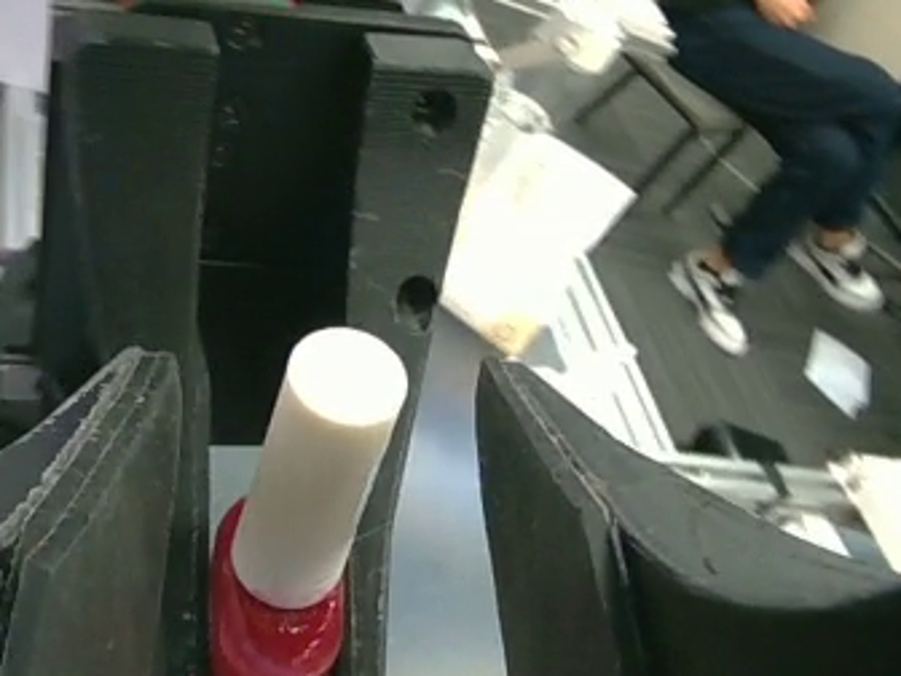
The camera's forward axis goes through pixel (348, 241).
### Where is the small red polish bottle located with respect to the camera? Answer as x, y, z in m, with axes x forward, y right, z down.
0.137, -0.009, 0.039

